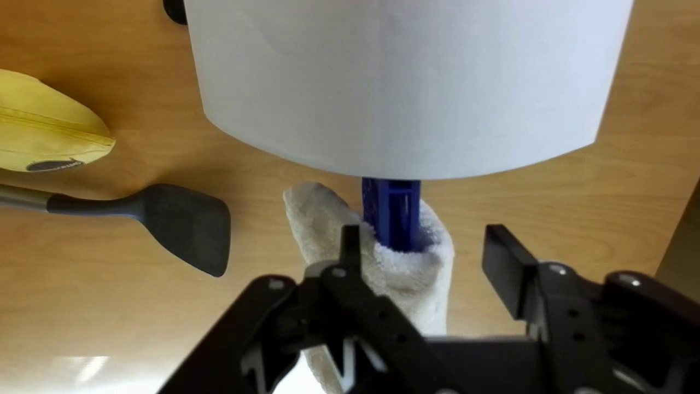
- The spot at <190, 108> is further than the towel located at <413, 274> by how much?
- About 22.0 cm.
- For my depth test, please say which of the spot at <659, 85> and the spot at <465, 289> is the farther object.
- The spot at <465, 289>.
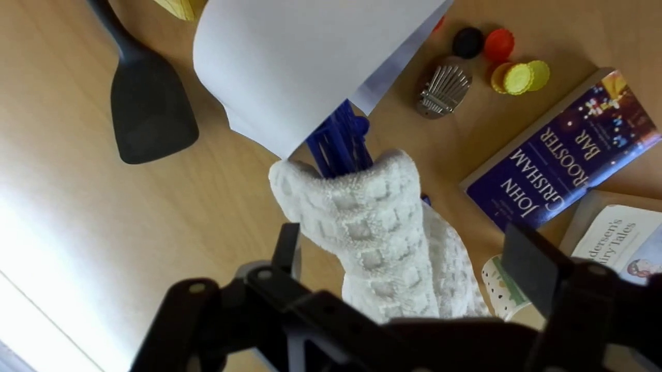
- The small thumb piano located at <444, 88> is further than the towel located at <372, 243> by how much?
- About 18.8 cm.
- For my depth test, please say which of the spot at <465, 92> and the spot at <581, 313> is the farther object.
- The spot at <465, 92>.
